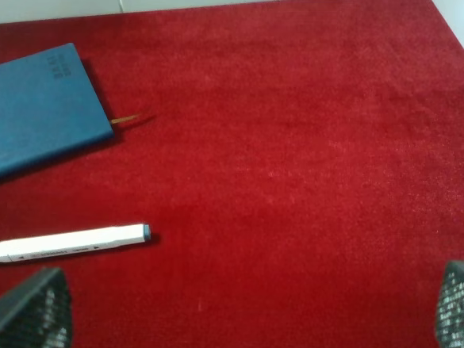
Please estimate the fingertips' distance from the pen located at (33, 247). It's 33.1 centimeters.
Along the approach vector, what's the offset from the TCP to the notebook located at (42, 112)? 39.4 centimeters along the approach axis.
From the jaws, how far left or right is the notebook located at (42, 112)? 20.3 centimeters to the left, roughly.
